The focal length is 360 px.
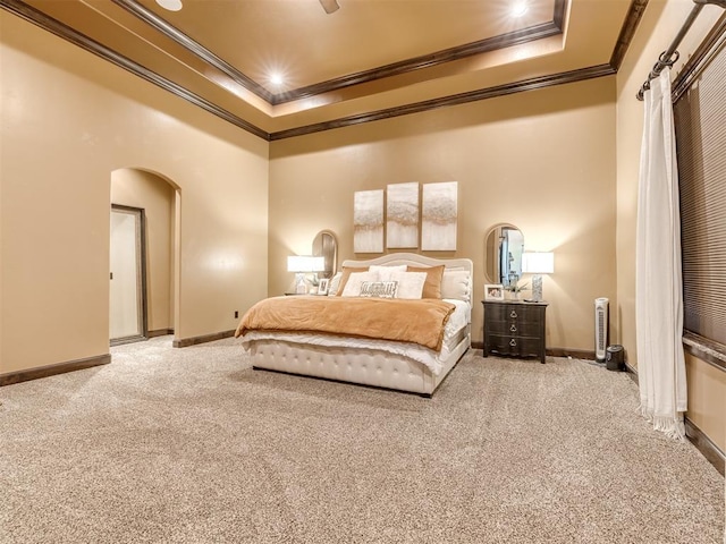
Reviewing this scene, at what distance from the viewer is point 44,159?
11.2 ft

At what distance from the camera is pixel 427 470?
1.86m

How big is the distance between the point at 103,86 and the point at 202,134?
50.8 inches

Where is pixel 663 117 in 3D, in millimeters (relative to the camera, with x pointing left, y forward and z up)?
(-1965, 2359, 1014)

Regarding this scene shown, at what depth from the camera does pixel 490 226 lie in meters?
4.72

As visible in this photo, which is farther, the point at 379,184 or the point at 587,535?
the point at 379,184

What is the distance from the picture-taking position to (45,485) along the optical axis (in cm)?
171

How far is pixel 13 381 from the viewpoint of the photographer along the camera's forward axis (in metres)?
3.19

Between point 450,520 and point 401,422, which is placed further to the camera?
point 401,422

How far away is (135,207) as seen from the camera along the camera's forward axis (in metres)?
5.44

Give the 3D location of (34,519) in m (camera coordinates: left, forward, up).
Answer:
(1.35, 1.48, -1.02)

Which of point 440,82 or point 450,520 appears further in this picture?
point 440,82

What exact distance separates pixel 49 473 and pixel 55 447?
34cm

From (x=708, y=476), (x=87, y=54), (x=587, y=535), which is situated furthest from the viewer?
(x=87, y=54)

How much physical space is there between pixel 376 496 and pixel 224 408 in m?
1.50

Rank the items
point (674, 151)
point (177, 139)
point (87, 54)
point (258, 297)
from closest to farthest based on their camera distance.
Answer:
point (674, 151) < point (87, 54) < point (177, 139) < point (258, 297)

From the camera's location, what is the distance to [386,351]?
3.01 metres

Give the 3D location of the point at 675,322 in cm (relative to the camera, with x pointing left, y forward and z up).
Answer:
(-193, 223, -31)

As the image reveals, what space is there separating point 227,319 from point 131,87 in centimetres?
320

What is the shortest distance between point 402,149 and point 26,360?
4886 millimetres

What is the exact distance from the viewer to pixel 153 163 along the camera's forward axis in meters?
4.44

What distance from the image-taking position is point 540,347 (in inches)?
158

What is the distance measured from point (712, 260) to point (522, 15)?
2.99 metres
